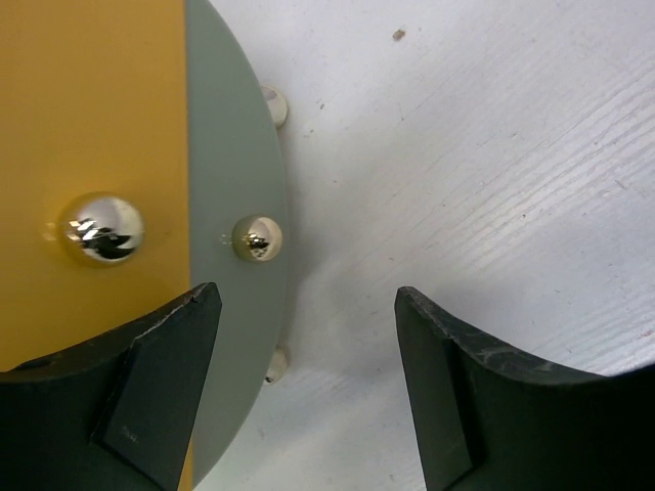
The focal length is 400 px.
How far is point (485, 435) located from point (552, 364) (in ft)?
0.07

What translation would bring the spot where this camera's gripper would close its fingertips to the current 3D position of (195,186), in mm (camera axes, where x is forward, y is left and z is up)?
(17, 46, 43)

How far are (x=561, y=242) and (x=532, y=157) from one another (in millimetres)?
41

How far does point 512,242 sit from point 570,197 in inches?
1.20

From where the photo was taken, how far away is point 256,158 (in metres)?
0.20

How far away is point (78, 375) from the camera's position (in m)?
0.07

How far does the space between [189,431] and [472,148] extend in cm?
17.1

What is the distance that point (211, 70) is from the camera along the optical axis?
17.3cm

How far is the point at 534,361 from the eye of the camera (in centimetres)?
7.9

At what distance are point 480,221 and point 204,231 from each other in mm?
129

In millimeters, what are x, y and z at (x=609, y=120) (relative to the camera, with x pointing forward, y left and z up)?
(167, -122, 54)

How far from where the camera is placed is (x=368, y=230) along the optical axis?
22.2 cm

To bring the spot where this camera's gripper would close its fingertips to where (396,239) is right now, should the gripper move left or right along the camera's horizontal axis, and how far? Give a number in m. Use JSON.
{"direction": "right", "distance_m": 0.046}

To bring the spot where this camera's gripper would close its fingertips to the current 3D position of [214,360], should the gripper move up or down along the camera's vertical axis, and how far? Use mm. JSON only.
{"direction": "down", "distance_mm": 34}

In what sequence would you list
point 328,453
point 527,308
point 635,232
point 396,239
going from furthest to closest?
point 328,453, point 396,239, point 527,308, point 635,232

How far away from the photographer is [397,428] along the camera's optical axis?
216 millimetres

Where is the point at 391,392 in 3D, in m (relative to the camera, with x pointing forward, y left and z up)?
(0.218, -0.039, -0.078)

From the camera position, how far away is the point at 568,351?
6.94 inches

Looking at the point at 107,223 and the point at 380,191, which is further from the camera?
the point at 380,191

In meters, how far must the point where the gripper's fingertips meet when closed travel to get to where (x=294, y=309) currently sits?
0.10

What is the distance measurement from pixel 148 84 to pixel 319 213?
0.12 meters

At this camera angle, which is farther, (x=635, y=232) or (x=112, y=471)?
(x=635, y=232)

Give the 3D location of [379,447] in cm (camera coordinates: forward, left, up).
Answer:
(22.2, -3.3, -11.0)

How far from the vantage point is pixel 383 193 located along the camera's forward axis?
0.714 feet

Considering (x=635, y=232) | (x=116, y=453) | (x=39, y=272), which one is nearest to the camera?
(x=116, y=453)

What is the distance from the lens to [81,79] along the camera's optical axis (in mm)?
123

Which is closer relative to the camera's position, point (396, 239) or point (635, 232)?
point (635, 232)
